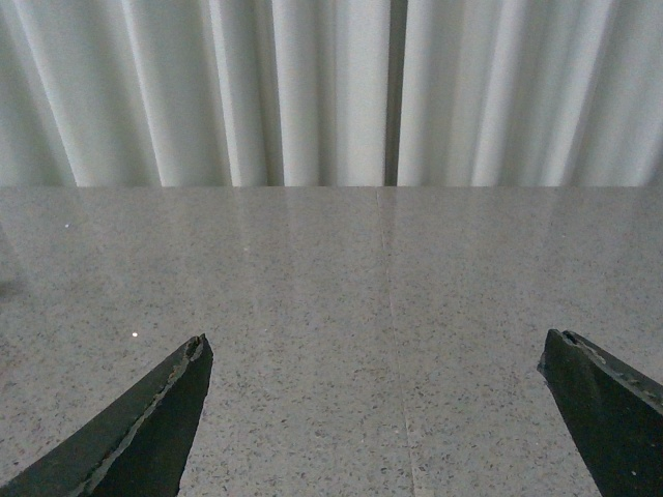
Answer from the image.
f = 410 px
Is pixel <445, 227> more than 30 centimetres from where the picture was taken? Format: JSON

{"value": true}

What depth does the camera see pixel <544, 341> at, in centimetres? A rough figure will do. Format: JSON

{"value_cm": 34}

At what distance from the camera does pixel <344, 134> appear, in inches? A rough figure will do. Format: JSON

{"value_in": 25}

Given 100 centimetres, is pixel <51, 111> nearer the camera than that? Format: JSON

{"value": true}

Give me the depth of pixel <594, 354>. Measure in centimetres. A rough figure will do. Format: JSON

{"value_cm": 9}

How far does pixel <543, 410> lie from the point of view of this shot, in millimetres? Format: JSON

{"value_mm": 280}

